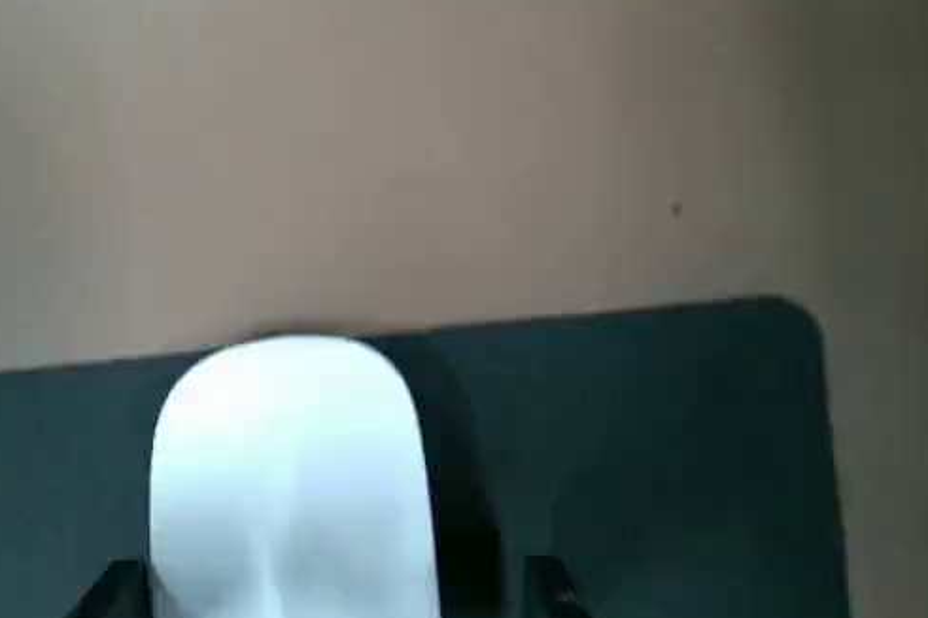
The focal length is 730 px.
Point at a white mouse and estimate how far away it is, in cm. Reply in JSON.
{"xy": [295, 524], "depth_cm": 14.3}
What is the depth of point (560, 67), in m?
0.163
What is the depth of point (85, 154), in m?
0.172
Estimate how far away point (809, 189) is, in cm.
15.8
